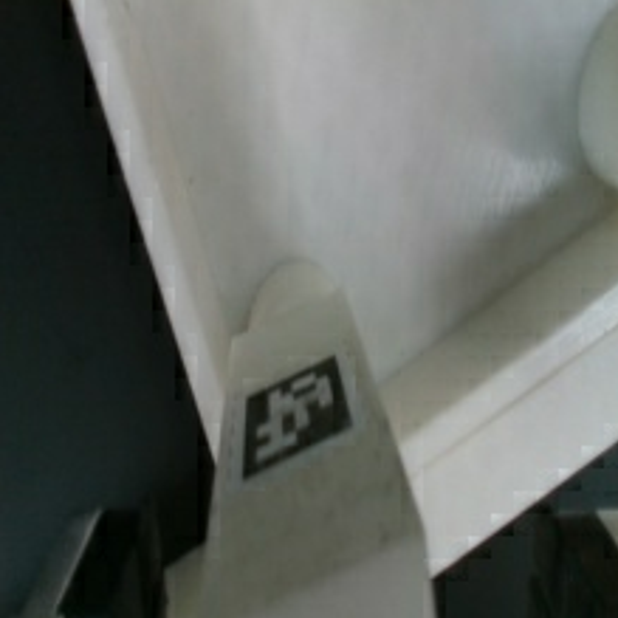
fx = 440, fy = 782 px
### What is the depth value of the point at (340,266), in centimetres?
14.4

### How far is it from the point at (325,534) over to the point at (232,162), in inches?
3.4

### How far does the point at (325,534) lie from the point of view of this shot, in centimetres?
6.4

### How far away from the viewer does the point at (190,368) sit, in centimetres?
11.8

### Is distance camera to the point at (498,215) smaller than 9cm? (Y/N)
N

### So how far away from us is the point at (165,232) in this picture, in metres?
0.112

